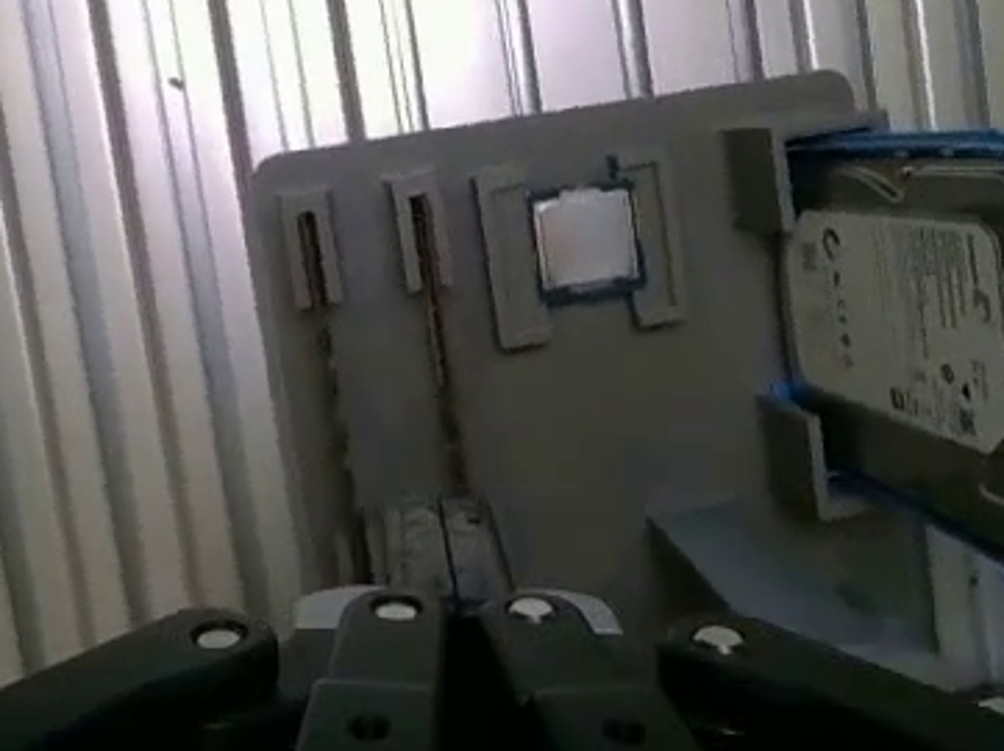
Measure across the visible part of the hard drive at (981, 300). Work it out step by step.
Actual size ~ 10.0 cm
Edges: (974, 151), (995, 551)
Apparent size = sqrt((995 - 974)**2 + (551 - 151)**2) = 401 px
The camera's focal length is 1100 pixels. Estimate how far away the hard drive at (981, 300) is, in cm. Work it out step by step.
Depth = focal length * actual size / apparent size = 1100 * 10.0 / 401 = 27.4 cm
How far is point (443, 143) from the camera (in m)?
0.367
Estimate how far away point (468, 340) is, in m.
0.370
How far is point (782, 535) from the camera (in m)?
0.382
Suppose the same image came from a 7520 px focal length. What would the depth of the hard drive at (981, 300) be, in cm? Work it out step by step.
Depth = focal length * actual size / apparent size = 7520 * 10.0 / 401 = 187.5 cm
